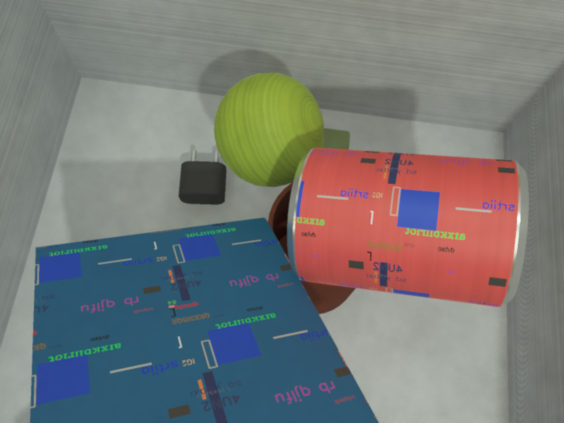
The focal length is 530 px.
For this image, determine the depth of the plug located at (202,181).
Options: 2029 mm | 427 mm | 931 mm
427 mm
For the spot at (178,63) and the can located at (409,224), whose distance to the camera is larger?
Options: the can located at (409,224) | the spot at (178,63)
the spot at (178,63)
Estimate depth: the spot at (431,113).
Options: 228 mm | 111 mm | 466 mm
466 mm
